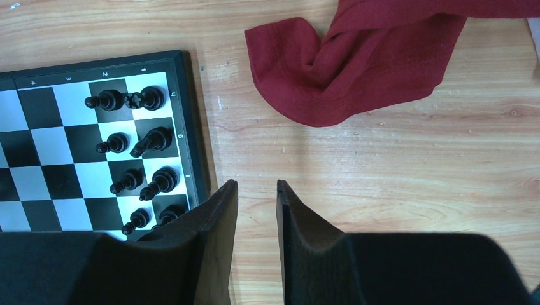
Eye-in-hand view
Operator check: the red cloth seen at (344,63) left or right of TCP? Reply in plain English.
Aligning the TCP with the red cloth seen at (344,63) requires a shift to the right.
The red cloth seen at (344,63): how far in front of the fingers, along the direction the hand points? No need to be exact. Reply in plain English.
Looking down the gripper's axis, the fingertips are behind the red cloth seen at (344,63) by 6cm.
